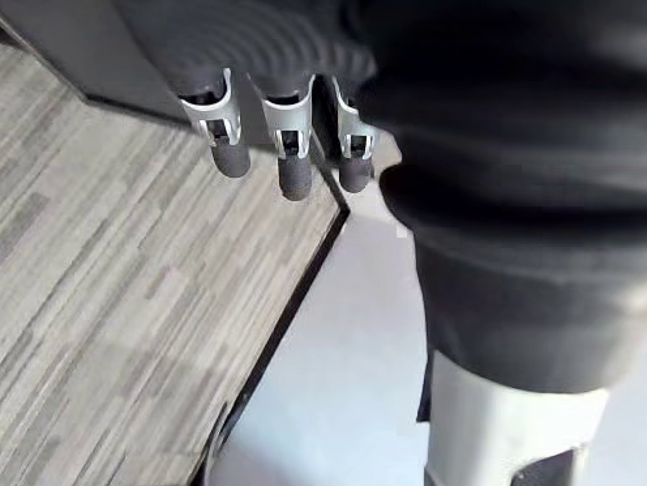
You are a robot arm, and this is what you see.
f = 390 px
Q1. The surface at [388, 295] vs the smooth silver thumb casing @ [510, 450]: how much deeper into the scene is the first?
A1. 120.7 cm.

Q2. Find the distance between the dark ribbed cover @ [543, 71] and the camera.
A2. 7.0 cm.

Q3. Determine the distance from the smooth silver thumb casing @ [510, 450] to the dark ribbed cover @ [543, 71].
A3. 10.8 cm.

Q4. camera to the surface at [532, 30] distance pls
A4. 7.0 cm.

Q5. Can you tell how far the surface at [376, 337] is from the camera?
A5. 127.3 cm.

Q6. The surface at [274, 261] and the surface at [17, 21]: which one is nearer to the camera?
A6. The surface at [17, 21].

Q7. What distance is the surface at [288, 431] from the camera at?
A7. 123.8 cm.

